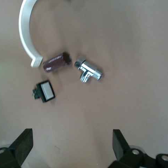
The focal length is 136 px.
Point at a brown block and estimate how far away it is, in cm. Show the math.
Location: (56, 62)
Opposite edges: (44, 69), (69, 57)
Apparent size = √((69 − 44)² + (69 − 57)²) = 28 px
Real size ≈ 6.3 cm
Depth = focal length × real size ÷ apparent size = 136 × 6.3 ÷ 28 = 30.6 cm
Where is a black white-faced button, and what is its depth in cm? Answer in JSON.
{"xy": [46, 91], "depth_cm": 33.3}
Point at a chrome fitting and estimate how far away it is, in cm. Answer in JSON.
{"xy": [89, 69], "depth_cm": 27.0}
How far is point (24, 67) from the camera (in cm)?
37.7
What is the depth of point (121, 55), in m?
0.252
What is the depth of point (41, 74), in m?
0.354
